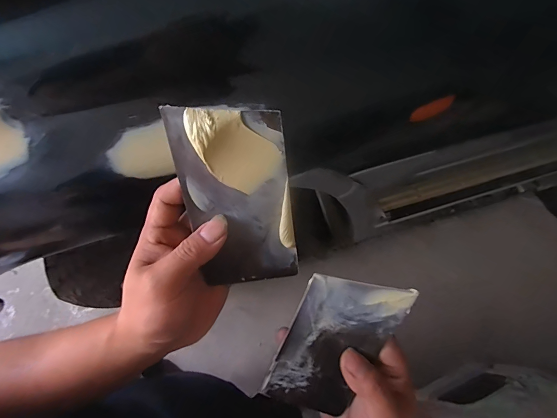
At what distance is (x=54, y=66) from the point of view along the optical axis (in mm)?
395

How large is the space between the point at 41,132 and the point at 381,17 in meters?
0.447

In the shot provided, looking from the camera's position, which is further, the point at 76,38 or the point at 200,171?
the point at 76,38

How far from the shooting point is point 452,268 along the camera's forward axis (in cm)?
165.4

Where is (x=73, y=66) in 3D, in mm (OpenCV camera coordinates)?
(-238, -165, 401)

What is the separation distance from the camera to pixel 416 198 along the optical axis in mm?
1215

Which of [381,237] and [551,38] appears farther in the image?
[381,237]

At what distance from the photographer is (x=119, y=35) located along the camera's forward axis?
40.3 cm

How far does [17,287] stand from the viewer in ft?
4.732

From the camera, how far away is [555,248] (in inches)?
62.26

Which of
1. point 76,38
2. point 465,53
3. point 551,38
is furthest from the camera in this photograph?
point 551,38

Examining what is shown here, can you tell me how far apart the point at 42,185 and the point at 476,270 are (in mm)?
1747

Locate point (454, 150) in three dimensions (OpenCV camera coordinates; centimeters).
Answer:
(54.4, -18.0, 106.7)

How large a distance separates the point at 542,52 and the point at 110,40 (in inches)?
32.37

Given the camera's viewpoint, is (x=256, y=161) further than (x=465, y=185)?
No

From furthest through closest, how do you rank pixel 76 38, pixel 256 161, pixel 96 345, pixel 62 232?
1. pixel 62 232
2. pixel 76 38
3. pixel 96 345
4. pixel 256 161

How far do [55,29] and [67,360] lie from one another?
1.133 ft

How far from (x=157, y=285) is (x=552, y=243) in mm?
1904

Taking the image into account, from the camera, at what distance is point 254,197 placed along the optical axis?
246 millimetres

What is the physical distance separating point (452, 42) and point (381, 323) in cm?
40.2

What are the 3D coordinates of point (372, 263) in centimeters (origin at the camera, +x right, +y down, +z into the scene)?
(43.9, 25.5, 160.8)

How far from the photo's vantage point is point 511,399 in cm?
87.4

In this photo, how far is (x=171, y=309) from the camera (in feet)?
0.758
